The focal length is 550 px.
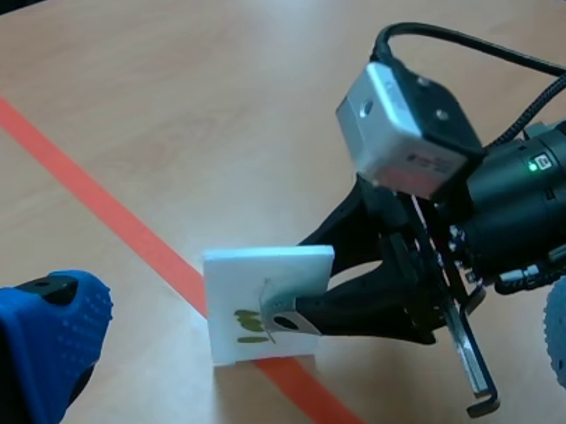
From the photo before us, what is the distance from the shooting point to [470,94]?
513mm

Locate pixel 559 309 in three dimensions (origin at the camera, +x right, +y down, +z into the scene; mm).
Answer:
(56, 20, 109)

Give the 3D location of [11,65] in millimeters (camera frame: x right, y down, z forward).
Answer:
(-247, -134, 517)

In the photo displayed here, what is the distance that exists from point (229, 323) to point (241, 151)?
19.1cm

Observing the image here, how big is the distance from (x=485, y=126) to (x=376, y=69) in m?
0.32

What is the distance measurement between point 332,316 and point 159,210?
18.7cm

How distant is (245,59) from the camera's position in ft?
1.76

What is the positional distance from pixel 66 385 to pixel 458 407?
257 millimetres

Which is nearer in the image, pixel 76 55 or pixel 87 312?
pixel 87 312

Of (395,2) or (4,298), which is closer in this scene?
(4,298)

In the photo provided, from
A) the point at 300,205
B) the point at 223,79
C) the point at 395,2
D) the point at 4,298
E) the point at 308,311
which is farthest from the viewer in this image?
the point at 395,2

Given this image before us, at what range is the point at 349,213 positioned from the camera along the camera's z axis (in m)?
0.27

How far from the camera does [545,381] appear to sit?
1.028ft

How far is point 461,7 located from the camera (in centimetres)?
62.7

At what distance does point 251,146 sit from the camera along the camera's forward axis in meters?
0.45

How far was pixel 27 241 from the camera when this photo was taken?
373 millimetres

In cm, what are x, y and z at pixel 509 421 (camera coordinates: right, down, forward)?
(12.6, 11.7, 29.5)

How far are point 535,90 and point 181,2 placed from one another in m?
0.37

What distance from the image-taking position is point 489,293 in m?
0.36

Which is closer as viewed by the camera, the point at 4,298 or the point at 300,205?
the point at 4,298

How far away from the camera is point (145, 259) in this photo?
0.36 m

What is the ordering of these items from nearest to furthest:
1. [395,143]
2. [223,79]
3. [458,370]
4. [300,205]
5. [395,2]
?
[395,143]
[458,370]
[300,205]
[223,79]
[395,2]

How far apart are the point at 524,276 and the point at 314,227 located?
7.46 inches
